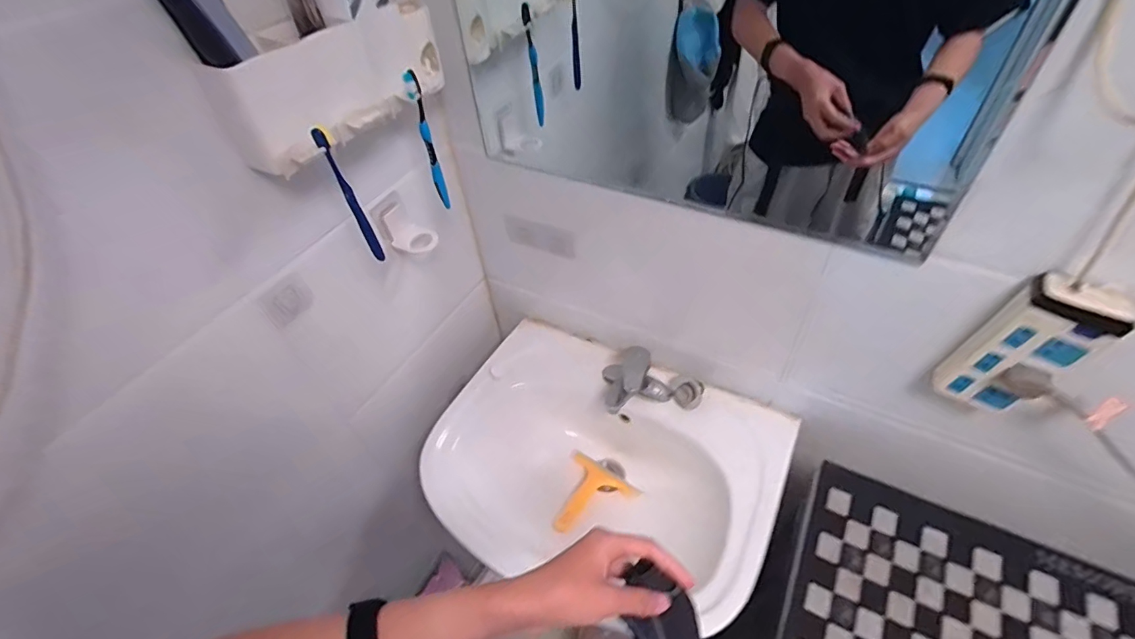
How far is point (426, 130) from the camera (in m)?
0.64
